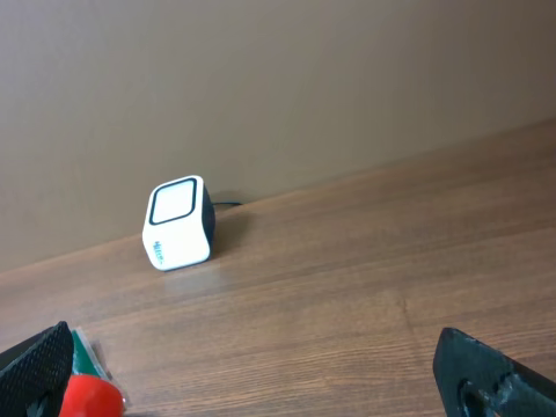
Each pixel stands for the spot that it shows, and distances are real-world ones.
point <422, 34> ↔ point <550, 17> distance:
16.8 cm.
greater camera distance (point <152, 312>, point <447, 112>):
Point <447, 112>.
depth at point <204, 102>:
56.9 cm.
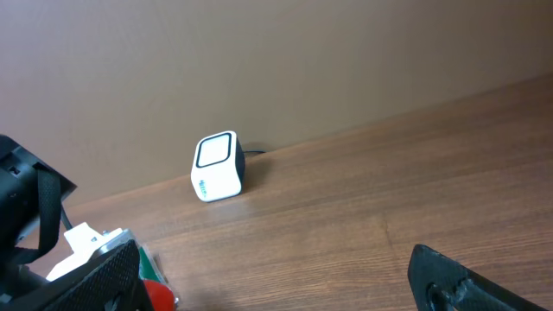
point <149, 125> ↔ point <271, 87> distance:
29.3 cm.
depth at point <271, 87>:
58.3 cm.
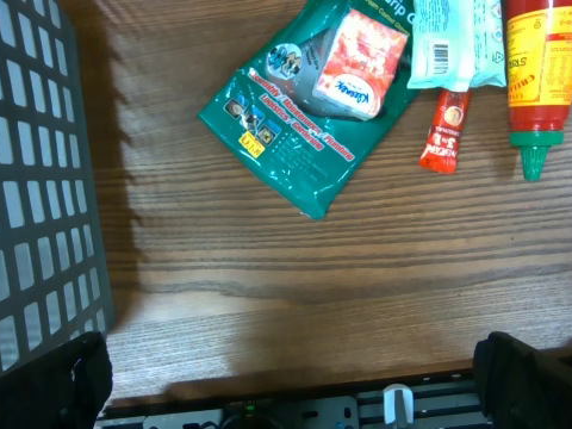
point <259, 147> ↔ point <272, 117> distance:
2.7 cm.
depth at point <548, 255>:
36.0 cm.
